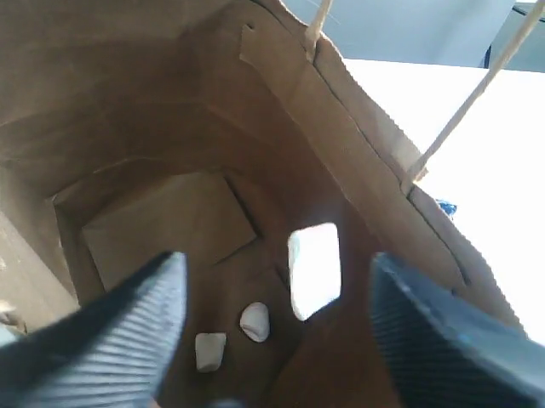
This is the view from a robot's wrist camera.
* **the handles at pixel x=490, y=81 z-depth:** 12 centimeters
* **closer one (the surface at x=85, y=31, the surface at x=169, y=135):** The surface at x=85, y=31
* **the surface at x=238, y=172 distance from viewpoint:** 40 centimeters
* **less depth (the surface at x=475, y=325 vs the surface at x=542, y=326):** The surface at x=475, y=325
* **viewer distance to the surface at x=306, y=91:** 19 centimeters
